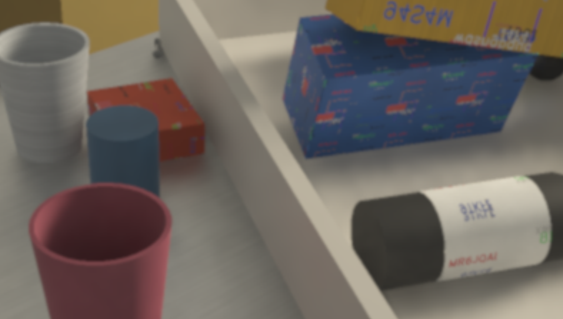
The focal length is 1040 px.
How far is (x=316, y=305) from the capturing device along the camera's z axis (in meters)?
0.63

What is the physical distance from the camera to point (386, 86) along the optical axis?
77.9 centimetres

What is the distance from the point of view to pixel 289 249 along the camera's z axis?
0.67m

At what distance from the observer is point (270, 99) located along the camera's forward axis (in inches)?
35.58

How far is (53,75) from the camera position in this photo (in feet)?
2.49

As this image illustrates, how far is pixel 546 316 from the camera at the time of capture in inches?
26.34

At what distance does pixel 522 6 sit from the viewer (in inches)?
30.74

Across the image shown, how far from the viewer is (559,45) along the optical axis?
31.78 inches

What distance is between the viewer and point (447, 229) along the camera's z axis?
0.66 m
